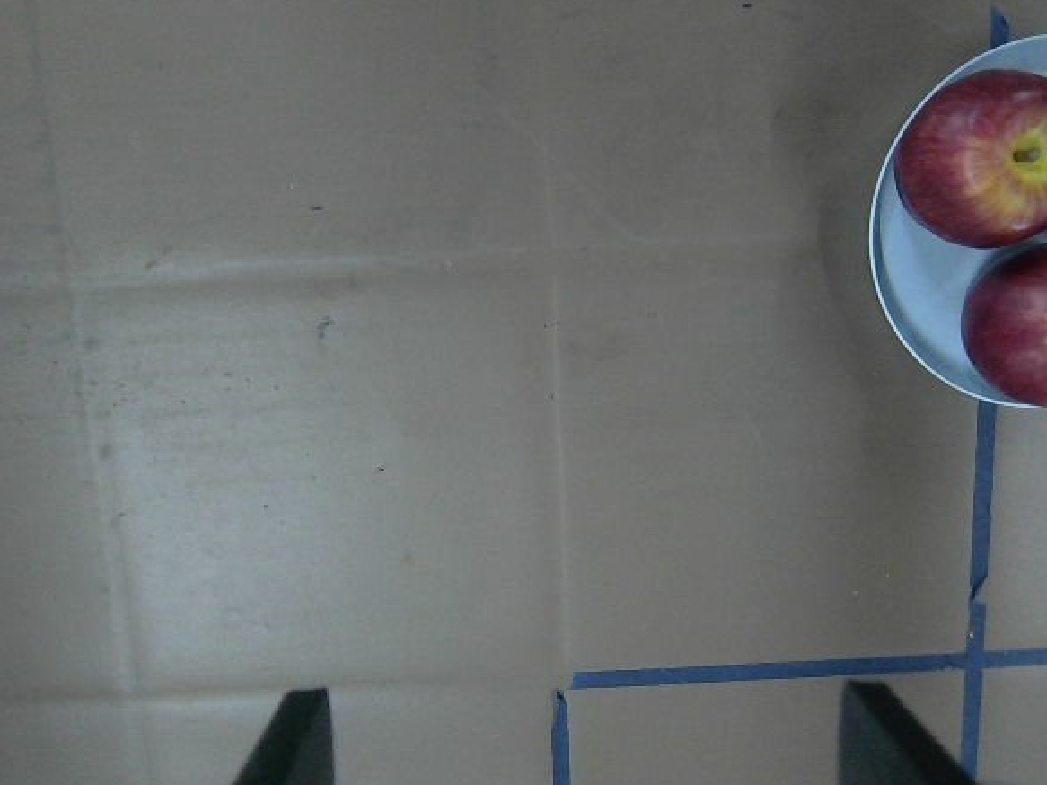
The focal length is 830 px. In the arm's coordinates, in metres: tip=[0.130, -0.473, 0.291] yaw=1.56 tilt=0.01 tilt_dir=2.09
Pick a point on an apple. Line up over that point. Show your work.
Apple: pixel (992, 157)
Where the gripper would land: (541, 459)
Error right in the picture ≈ 0.195 m
Error up in the picture ≈ 0.140 m
Picture right, in the arm's axes = (cos(yaw), sin(yaw)) = (cos(1.56), sin(1.56)) = (0.011, 1.000)
Picture up, in the arm's axes = (-sin(yaw), cos(yaw)) = (-1.000, 0.011)
Move = error right * picture right + error up * picture up = 0.195 * (0.011, 1.000) + 0.140 * (-1.000, 0.011) = (-0.138, 0.197) m
New position = tip + move = (0.130, -0.473) + (-0.138, 0.197) = (-0.008, -0.276) m
Length of the move = sqrt((-0.138)^2 + 0.197^2) = 0.241 m
Lined up to begin with (within 0.02 m)? 0.241 >= 0.02, so no
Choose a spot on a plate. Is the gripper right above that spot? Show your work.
Plate: pixel (923, 273)
Where the gripper would land: (541, 459)
Error right in the picture ≈ 0.201 m
Error up in the picture ≈ 0.094 m
Picture right, in the arm's axes = (cos(yaw), sin(yaw)) = (cos(1.56), sin(1.56)) = (0.011, 1.000)
Picture up, in the arm's axes = (-sin(yaw), cos(yaw)) = (-1.000, 0.011)
Move = error right * picture right + error up * picture up = 0.201 * (0.011, 1.000) + 0.094 * (-1.000, 0.011) = (-0.092, 0.202) m
New position = tip + move = (0.130, -0.473) + (-0.092, 0.202) = (0.038, -0.271) m
Length of the move = sqrt((-0.092)^2 + 0.202^2) = 0.222 m
Lined up (within 0.02 m)? 0.222 >= 0.02, so no
